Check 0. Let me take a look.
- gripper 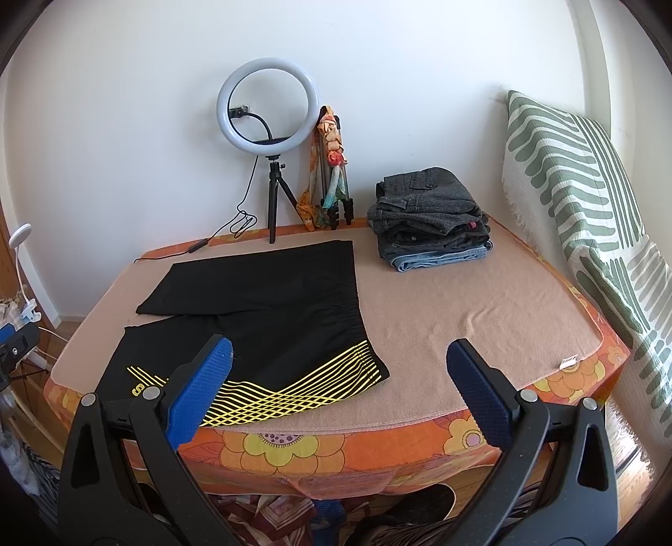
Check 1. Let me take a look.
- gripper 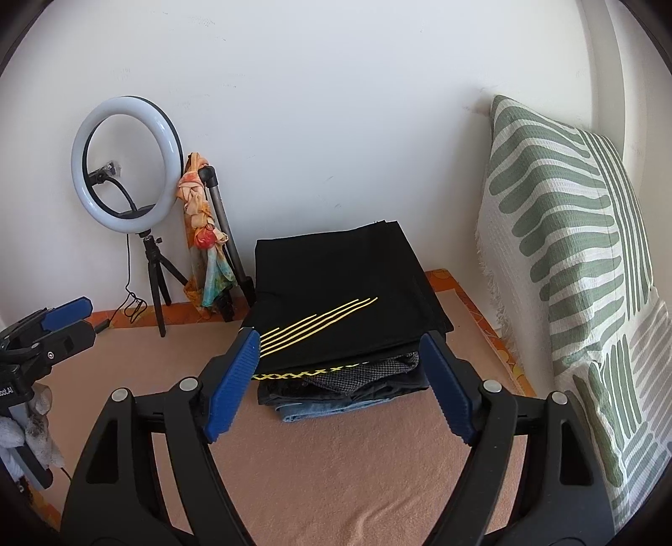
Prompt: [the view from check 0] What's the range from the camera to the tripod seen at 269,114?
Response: 58.4 cm

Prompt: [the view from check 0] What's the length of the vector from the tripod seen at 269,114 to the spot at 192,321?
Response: 54.1 cm

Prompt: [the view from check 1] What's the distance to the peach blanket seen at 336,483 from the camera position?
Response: 23.7 cm

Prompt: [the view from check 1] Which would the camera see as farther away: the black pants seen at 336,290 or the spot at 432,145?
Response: the spot at 432,145

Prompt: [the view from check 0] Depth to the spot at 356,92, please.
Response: 57.8 cm

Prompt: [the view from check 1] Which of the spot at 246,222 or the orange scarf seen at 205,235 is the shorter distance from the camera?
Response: the orange scarf seen at 205,235

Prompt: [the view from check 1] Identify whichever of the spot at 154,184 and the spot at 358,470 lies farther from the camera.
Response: the spot at 154,184

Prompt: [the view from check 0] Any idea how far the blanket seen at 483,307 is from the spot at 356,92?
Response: 60.2 cm

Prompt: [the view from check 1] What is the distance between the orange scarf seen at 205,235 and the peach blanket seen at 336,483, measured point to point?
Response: 39.9 cm

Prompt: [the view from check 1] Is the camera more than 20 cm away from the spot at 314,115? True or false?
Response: true

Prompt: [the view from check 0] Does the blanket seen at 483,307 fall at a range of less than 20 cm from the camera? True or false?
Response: false

